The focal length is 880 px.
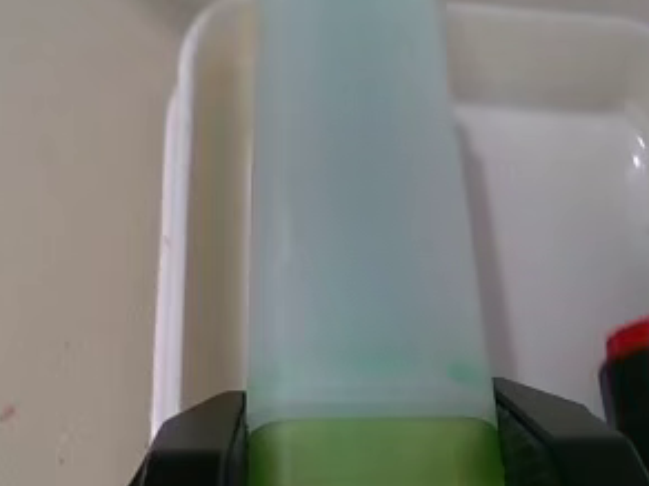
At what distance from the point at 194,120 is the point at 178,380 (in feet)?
0.159

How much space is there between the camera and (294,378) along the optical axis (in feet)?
0.297

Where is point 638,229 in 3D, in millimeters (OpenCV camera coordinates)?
(56, -2, 159)

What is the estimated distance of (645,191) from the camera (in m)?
0.164

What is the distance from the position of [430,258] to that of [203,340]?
0.050 m

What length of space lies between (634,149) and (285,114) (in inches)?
3.26

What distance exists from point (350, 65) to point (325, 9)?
0.010 m

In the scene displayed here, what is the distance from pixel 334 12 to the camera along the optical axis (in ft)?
0.409

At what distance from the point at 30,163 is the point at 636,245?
10.8 cm

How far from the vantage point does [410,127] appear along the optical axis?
0.375 ft

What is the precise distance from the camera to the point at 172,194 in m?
0.146

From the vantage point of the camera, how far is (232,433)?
0.273 ft

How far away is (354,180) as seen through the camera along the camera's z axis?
0.353ft

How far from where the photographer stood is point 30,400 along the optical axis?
132 mm

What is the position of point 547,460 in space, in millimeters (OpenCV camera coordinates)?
(20, 19, 76)

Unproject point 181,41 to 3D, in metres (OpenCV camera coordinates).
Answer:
(-0.028, -0.039, 0.174)

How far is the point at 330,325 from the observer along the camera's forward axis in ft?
0.309

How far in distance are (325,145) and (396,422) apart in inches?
1.56
